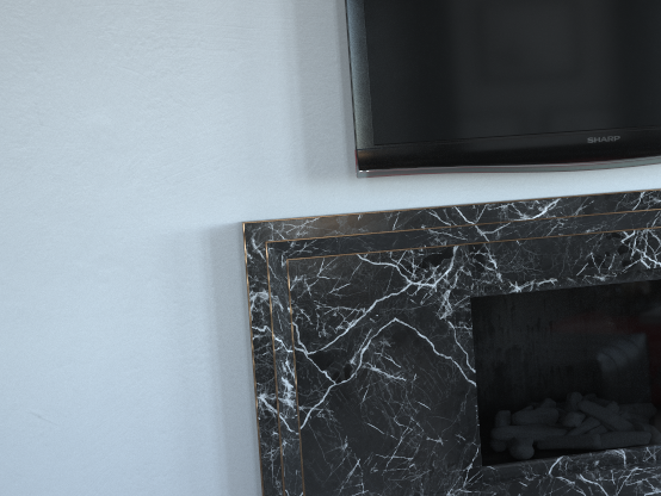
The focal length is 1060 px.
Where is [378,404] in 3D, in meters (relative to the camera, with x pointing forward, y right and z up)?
(2.47, 0.11, -0.36)

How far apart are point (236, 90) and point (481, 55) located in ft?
1.84

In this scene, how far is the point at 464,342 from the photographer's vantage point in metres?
2.48

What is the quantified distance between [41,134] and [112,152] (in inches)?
6.2

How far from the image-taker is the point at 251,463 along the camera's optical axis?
2.48 metres

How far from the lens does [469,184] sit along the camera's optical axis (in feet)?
8.17

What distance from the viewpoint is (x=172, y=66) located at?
2390 mm

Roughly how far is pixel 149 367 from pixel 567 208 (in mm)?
1024

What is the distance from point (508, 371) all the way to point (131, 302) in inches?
35.5

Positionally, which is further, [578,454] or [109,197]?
[578,454]

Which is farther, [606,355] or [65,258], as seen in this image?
[606,355]

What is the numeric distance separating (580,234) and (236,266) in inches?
32.0

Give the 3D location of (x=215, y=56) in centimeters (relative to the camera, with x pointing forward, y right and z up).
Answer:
(240, -26, 44)

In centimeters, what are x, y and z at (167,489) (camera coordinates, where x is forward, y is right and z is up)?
(246, -37, -54)

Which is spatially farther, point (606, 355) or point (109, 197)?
point (606, 355)

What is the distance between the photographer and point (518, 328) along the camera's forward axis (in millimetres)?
2543

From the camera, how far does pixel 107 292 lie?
2.41 metres

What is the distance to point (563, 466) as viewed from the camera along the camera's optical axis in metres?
2.57

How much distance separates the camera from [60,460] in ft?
7.96

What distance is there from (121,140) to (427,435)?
38.5 inches

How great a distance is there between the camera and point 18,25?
2.35 meters
